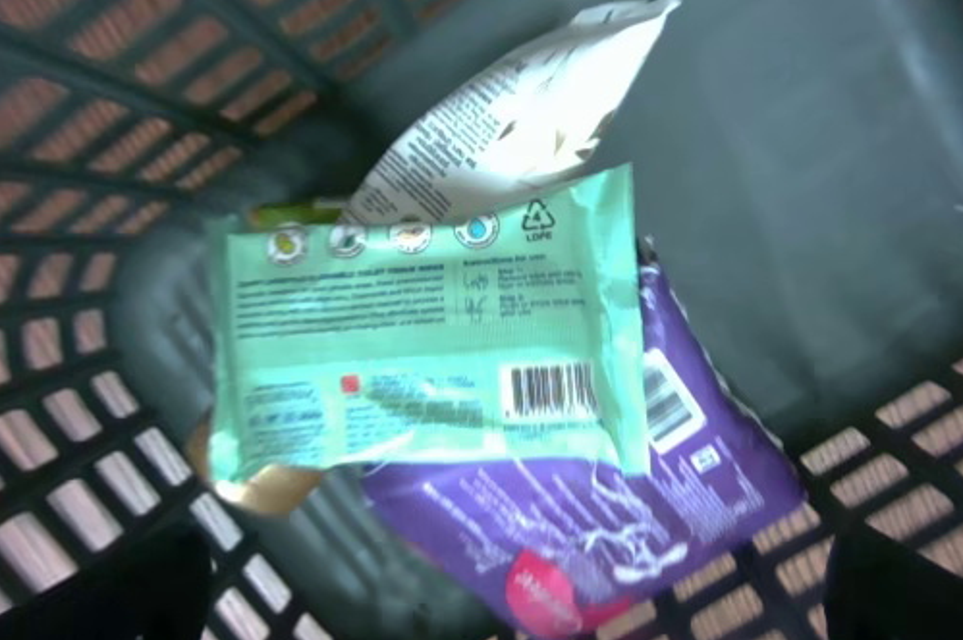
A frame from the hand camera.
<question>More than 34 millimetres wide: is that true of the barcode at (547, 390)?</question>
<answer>no</answer>
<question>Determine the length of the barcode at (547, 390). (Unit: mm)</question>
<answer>25 millimetres</answer>
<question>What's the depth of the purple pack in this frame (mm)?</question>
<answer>220 millimetres</answer>
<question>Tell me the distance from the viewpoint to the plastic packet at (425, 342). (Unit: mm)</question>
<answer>178 millimetres</answer>
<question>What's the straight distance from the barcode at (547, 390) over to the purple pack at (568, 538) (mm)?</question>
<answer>71 millimetres</answer>
